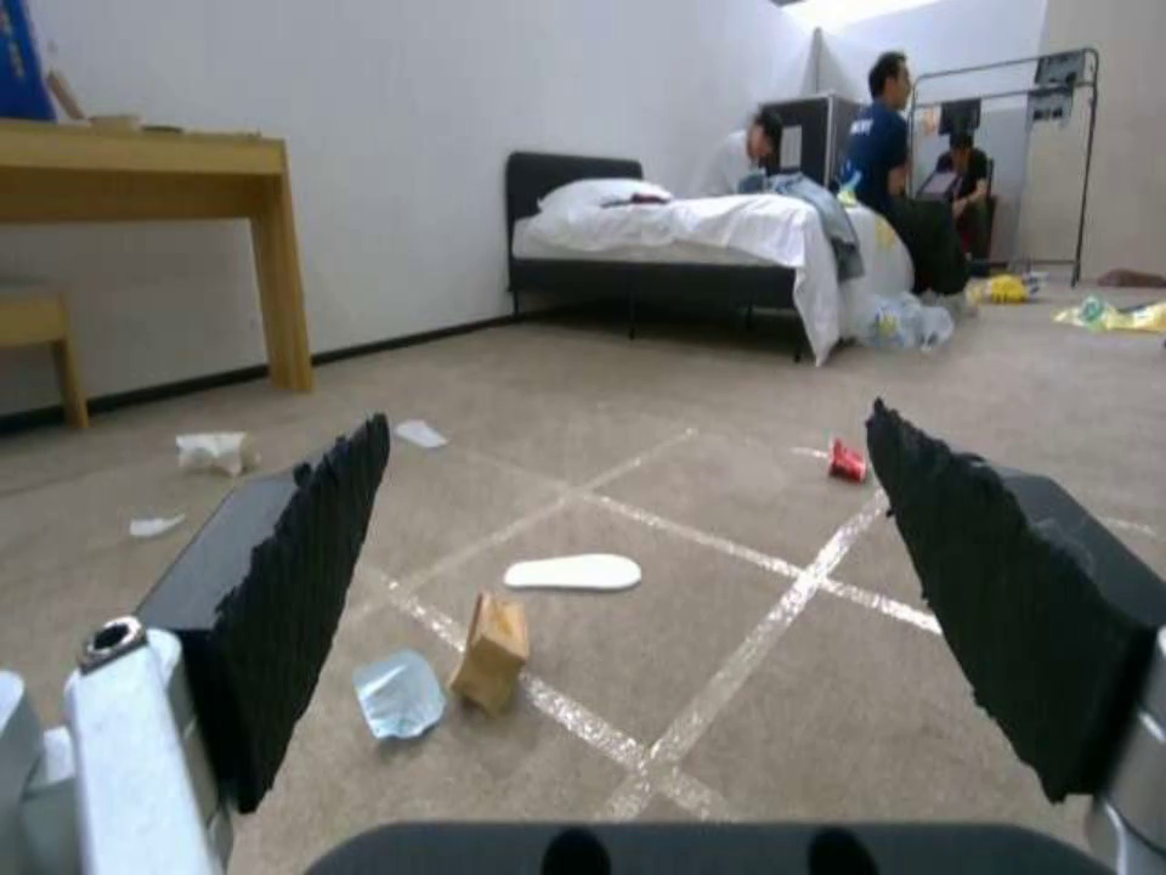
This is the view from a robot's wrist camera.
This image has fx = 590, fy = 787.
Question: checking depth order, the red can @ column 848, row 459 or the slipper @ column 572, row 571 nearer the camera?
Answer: I'd say the slipper.

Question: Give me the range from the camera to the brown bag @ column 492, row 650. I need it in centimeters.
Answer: That's 83.2 centimeters.

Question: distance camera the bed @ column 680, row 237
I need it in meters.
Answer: Maybe 2.957 meters.

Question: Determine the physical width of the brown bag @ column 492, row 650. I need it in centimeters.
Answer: Probably around 8.6 centimeters.

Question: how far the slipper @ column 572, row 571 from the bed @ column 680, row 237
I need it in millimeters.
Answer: Around 2082 millimeters.

